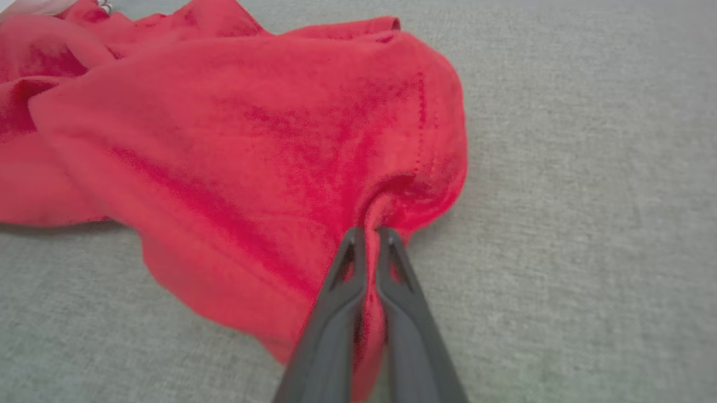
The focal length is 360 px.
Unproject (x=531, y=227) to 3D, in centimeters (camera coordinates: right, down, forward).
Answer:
(5.7, 0.8, 11.3)

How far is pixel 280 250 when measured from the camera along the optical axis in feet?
0.367

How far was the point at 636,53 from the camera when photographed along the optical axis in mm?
167

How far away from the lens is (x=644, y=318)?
9.2 cm

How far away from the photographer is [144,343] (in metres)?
0.107

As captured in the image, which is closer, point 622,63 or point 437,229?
point 437,229

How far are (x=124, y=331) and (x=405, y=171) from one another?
100mm

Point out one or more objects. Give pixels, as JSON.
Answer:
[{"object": "garment", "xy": [239, 127]}]

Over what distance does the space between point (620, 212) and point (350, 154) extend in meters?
0.093

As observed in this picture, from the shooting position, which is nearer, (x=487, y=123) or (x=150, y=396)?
(x=150, y=396)

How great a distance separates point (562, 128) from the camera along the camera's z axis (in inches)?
5.44

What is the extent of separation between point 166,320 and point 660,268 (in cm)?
15.3

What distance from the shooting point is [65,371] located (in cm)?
10.5

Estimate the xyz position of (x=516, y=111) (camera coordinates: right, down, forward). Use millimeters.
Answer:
(67, -38, 147)

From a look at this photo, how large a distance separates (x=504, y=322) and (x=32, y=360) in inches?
5.73

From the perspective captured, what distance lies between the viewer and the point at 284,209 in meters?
0.117

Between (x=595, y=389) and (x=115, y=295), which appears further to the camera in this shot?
(x=115, y=295)

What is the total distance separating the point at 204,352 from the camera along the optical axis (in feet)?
0.336
